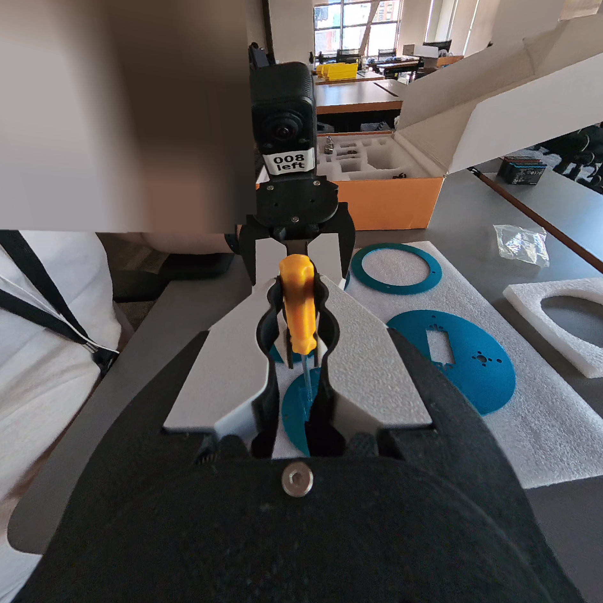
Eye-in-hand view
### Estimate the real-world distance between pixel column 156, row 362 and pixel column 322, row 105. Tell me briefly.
Approximately 140.9 centimetres.

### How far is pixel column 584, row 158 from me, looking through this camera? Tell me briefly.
Roughly 146.8 centimetres from the viewpoint.

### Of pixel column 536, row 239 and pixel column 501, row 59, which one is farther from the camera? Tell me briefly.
Farther: pixel column 501, row 59

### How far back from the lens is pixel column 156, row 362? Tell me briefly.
Close to 27.0 centimetres.

